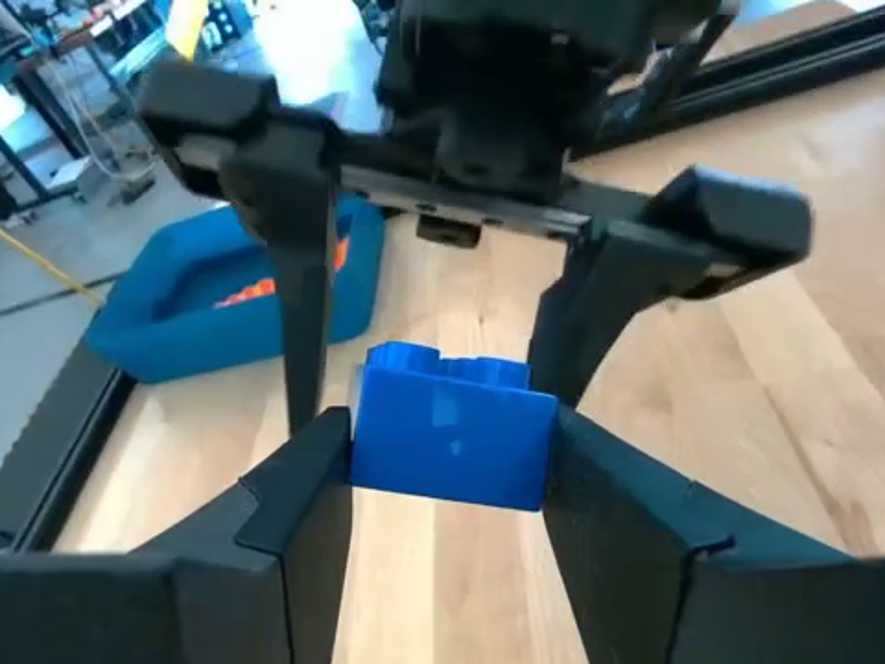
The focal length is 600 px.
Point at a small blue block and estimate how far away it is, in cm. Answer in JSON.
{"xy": [452, 430], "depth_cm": 9.8}
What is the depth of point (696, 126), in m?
0.521
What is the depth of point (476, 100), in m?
0.160
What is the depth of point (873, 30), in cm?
50.2
